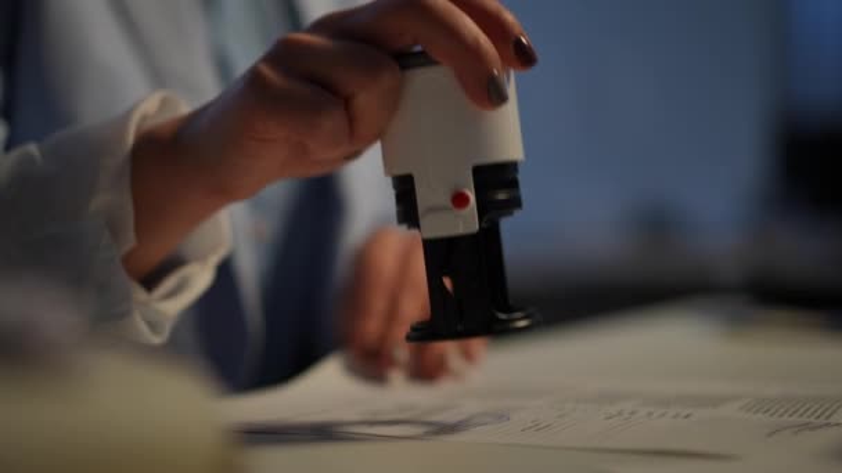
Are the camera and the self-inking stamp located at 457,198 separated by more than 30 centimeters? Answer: Yes
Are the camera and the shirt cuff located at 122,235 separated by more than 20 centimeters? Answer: Yes
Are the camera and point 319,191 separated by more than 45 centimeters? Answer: Yes
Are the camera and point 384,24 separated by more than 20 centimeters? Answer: Yes
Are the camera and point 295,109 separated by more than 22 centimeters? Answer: Yes
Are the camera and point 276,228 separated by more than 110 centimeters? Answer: No
